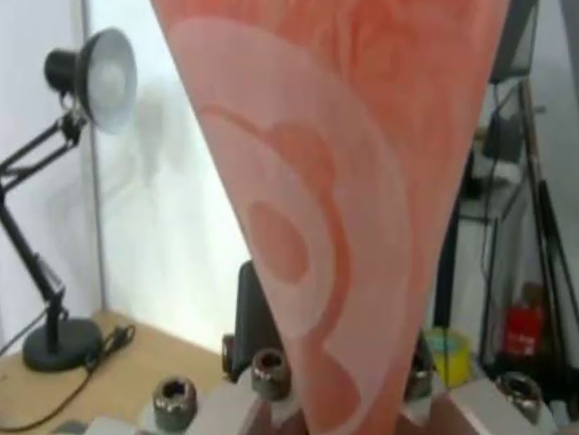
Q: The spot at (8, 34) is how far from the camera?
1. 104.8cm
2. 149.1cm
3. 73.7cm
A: 1. 104.8cm
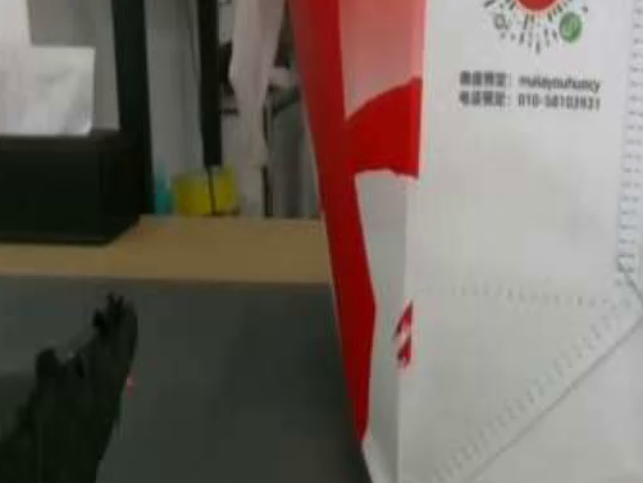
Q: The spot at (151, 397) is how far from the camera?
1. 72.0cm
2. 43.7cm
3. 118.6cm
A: 2. 43.7cm
